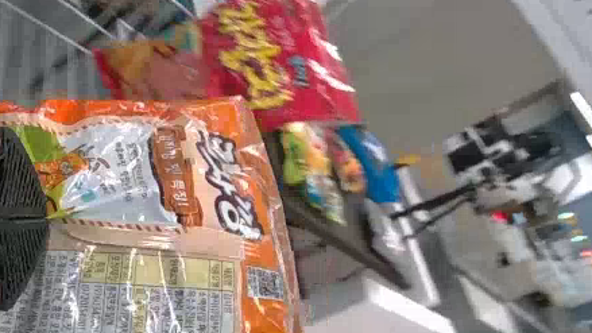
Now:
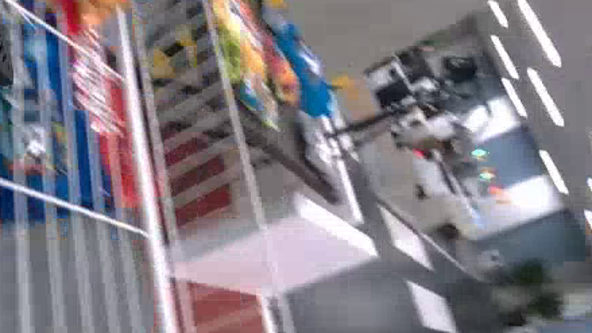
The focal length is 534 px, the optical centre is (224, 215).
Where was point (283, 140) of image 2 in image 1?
[348, 232]
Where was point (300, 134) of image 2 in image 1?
[365, 223]
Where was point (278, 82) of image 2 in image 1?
[342, 174]
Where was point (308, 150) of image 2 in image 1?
[374, 239]
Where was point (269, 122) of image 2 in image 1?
[333, 216]
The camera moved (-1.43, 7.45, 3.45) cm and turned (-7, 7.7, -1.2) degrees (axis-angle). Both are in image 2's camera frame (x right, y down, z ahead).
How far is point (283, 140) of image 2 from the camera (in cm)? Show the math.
Same point in image 1: (348, 232)
Lens distortion: small
Without the rotation = (348, 232) rotated by (7, -7.7, 1.2) degrees = (275, 169)
Disparity in y = 169 - 140 = 29 px
Pixels from centre = 169 - 215 = -46 px
Depth = (focal length * move down - pixels from centre * move ahead) / disparity = (534 * 7.45 - (-46) * 3.45) / 29 = (3978.3 - (-158.7)) / 29 = 4137 / 29 = 142.7 cm
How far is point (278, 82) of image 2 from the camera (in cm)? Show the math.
Same point in image 1: (342, 174)
Lens distortion: small
Without the rotation = (342, 174) rotated by (7, -7.7, 1.2) degrees = (271, 111)
Disparity in y = 111 - 82 = 29 px
Pixels from centre = 111 - 215 = -104 px
Depth = (focal length * move down - pixels from centre * move ahead) / disparity = (534 * 7.45 - (-104) * 3.45) / 29 = (3978.3 - (-358.8)) / 29 = 4337.1 / 29 = 149.6 cm
